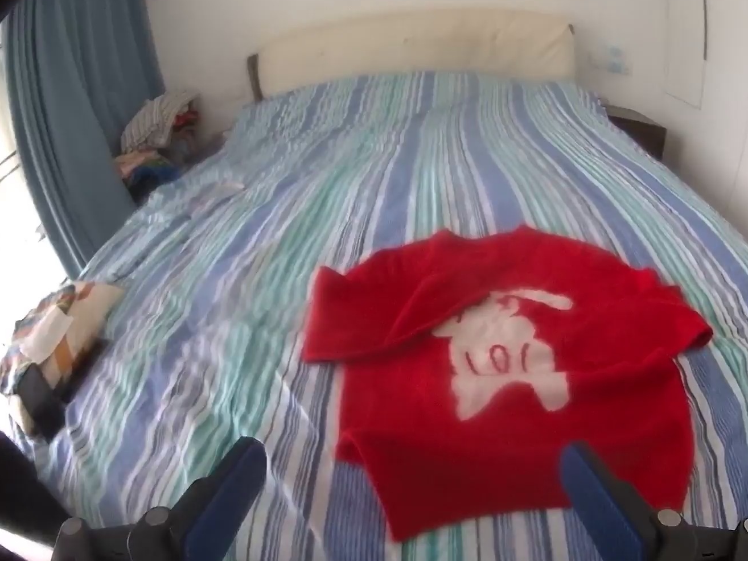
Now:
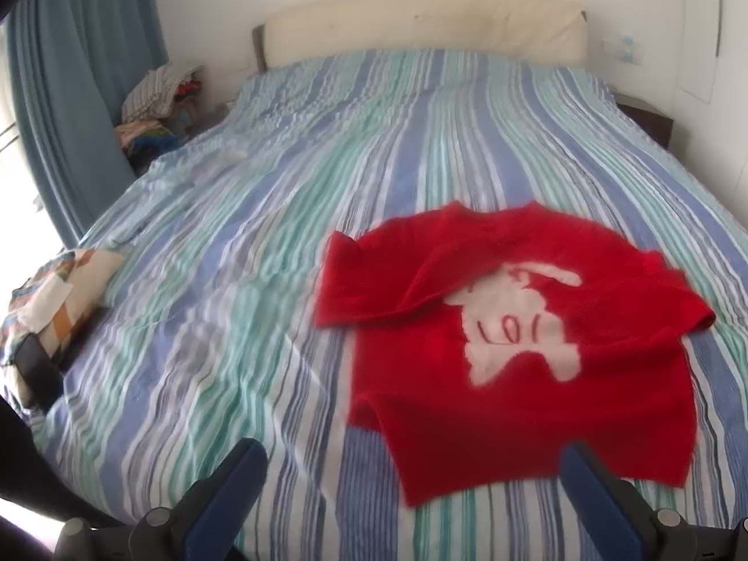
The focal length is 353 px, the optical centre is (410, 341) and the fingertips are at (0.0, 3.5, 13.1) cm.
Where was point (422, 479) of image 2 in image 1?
[408, 516]
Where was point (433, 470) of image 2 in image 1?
[419, 507]
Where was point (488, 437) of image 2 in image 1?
[475, 472]
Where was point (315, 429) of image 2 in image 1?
[304, 465]
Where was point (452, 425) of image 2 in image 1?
[437, 461]
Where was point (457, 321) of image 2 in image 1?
[445, 354]
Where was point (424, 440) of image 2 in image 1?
[409, 477]
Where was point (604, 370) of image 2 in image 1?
[596, 397]
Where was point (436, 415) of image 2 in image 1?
[421, 451]
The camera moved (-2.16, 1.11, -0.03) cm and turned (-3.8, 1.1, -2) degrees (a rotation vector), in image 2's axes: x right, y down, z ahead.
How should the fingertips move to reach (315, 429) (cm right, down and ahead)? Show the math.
Match in image 1: (304, 465)
Lens distortion: too large to triangulate
Depth ≈ 31.6 cm
Right of the camera ≈ -9.0 cm
Down from the camera ≈ 8.3 cm
From the fingertips = (right, down, depth) − fingertips = (-9.0, 8.3, 31.6) − (0.0, 3.5, 13.1) = (-9.0, 4.8, 18.5) cm
Between the fingers? no
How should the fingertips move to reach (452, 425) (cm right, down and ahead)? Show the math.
Match in image 1: (437, 461)
Lens distortion: small
With the camera's turn undone = (437, 461) rotated by (3.8, -1.1, 2) degrees = (426, 436)
Parallax in x = 426 − 452 = -26 px
Pixels from centre = 426 − 410 = 16 px
Depth = (focal length × move right − pixels from centre × move ahead) ÷ parallax = (353 × (-2.16) − 16 × (-0.03)) ÷ (-26) = (-762.48 − (-0.48)) ÷ (-26) = -762 ÷ (-26) = 29.3 cm
Right of the camera = (x − centre x) × depth ÷ focal length = (452 − 410) × 29.3 ÷ 353 = 3.5 cm
Down from the camera = (y − centre y) × depth ÷ focal length = (425 − 341) × 29.3 ÷ 353 = 7.0 cm
From the fingertips = (right, down, depth) − fingertips = (3.5, 7.0, 29.3) − (0.0, 3.5, 13.1) = (3.5, 3.5, 16.2) cm
Between the fingers? no
